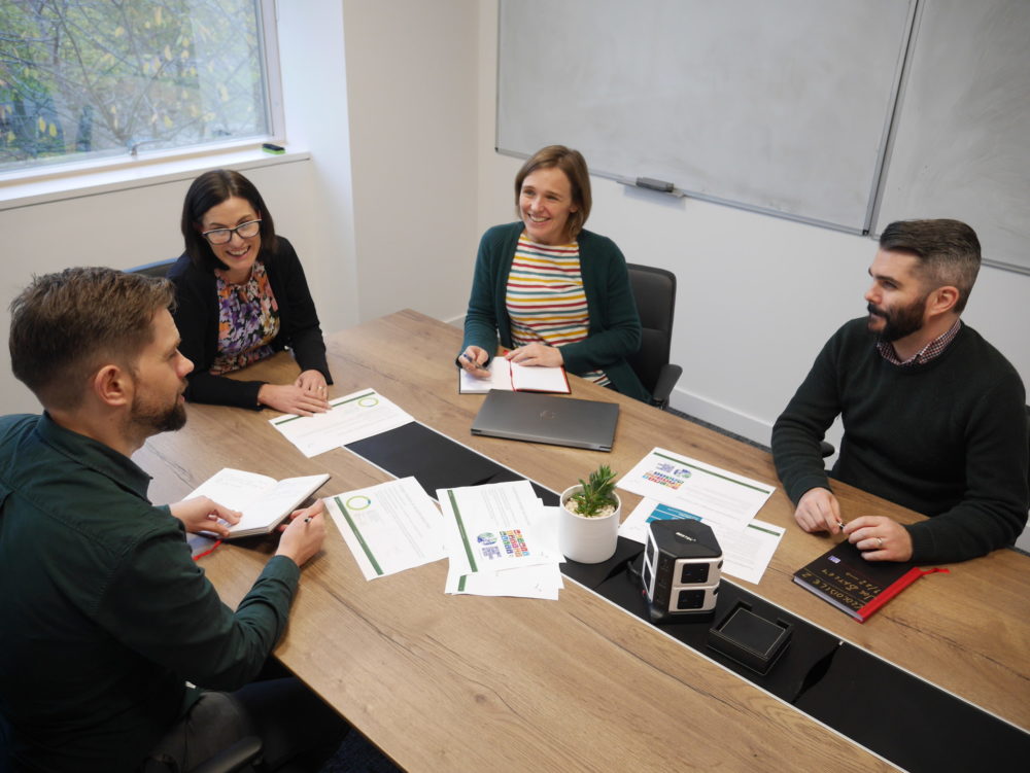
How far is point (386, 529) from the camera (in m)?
1.716
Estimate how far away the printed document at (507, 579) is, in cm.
166.4
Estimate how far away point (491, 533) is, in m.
1.728
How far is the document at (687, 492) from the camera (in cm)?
187.9
